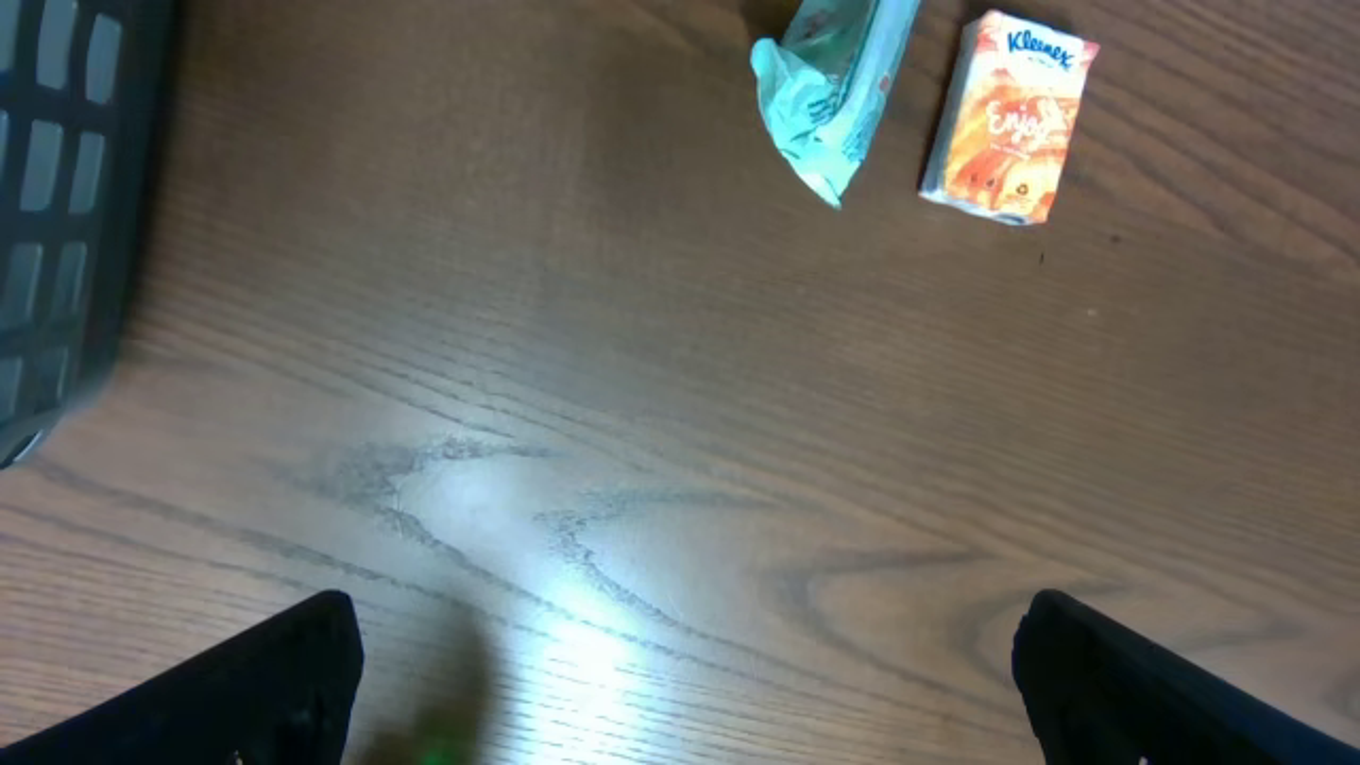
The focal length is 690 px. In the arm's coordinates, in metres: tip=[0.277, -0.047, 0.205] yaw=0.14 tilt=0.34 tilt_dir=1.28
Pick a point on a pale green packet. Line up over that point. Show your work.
Pale green packet: at (829, 71)
Where the gripper would land: (613, 389)
Gap right in the picture ≈ 0.083 m
Gap up in the picture ≈ 0.129 m
Picture right, in the arm's axes = (cos(yaw), sin(yaw)) = (cos(0.14), sin(0.14)) = (0.990, 0.140)
Picture up, in the arm's axes = (-sin(yaw), cos(yaw)) = (-0.140, 0.990)
Move = gap right × picture right + gap up × picture up = 0.083 × (0.990, 0.140) + 0.129 × (-0.140, 0.990) = (0.064, 0.139) m
Target = tip + move = (0.277, -0.047) + (0.064, 0.139) = (0.341, 0.092) m
Length of the move = √(0.064² + 0.139²) = 0.153 m
Lined up before the move (within 0.02 m)? 0.153 ≥ 0.02, so no
